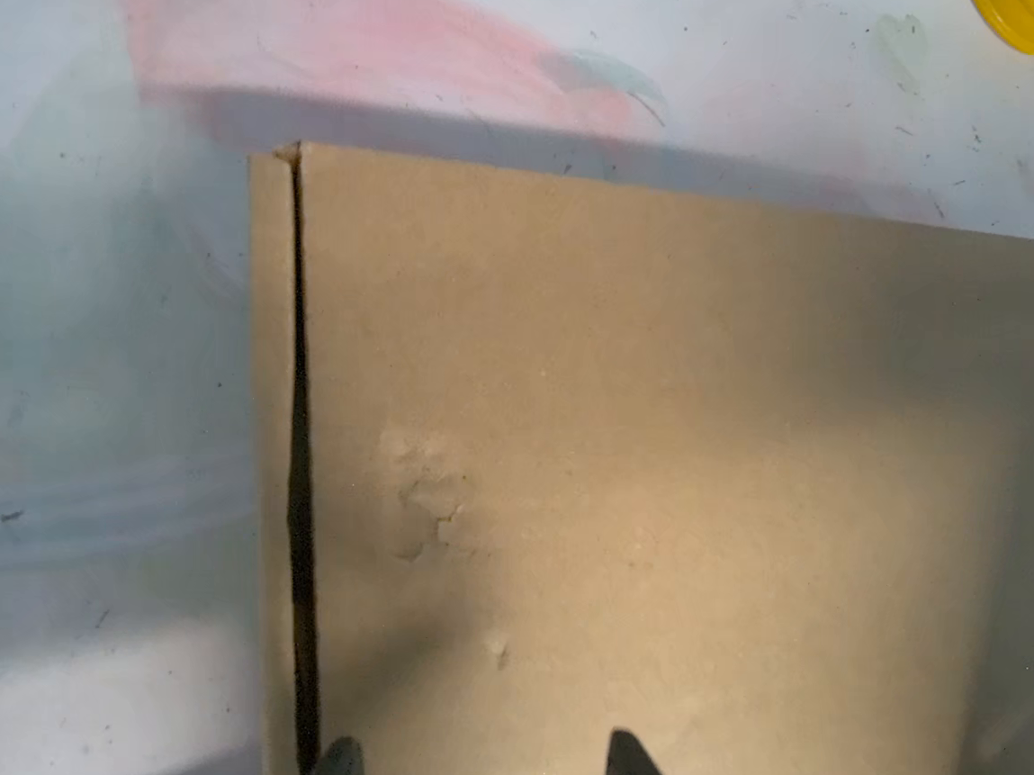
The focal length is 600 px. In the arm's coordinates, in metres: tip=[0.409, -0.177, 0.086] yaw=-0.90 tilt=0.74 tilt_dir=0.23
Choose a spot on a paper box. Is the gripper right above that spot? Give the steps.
Paper box: pixel (667, 429)
Going straight down, the gripper lands at: (416, 711)
Offset right in the image ≈ 0.062 m
Offset up in the image ≈ 0.056 m
Image right, in the arm's axes = (cos(yaw), sin(yaw)) = (cos(-0.90), sin(-0.90)) = (0.622, -0.783)
Image up, in the arm's axes = (-sin(yaw), cos(yaw)) = (0.783, 0.622)
Move = offset right · image right + offset up · image up = 0.062 · (0.622, -0.783) + 0.056 · (0.783, 0.622) = (0.082, -0.014) m
Target = tip + move = (0.409, -0.177) + (0.082, -0.014) = (0.491, -0.191) m
Distance to move = √(0.082² + (-0.014)²) = 0.083 m
Lined up (within 0.02 m)? 0.083 ≥ 0.02, so no
